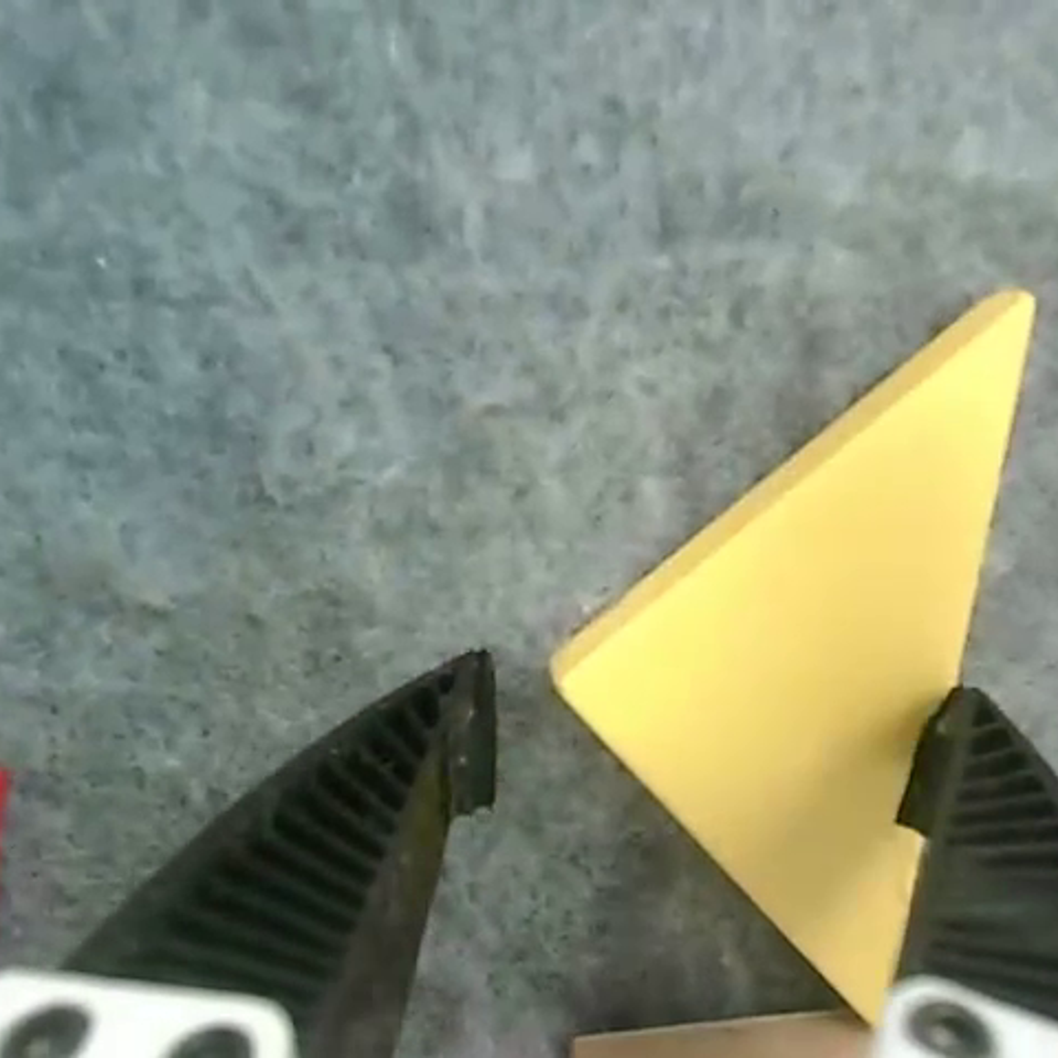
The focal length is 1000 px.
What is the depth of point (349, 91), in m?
0.12
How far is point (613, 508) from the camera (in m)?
0.14
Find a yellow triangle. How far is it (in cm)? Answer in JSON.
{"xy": [763, 682], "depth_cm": 13.8}
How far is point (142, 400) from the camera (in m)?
0.12
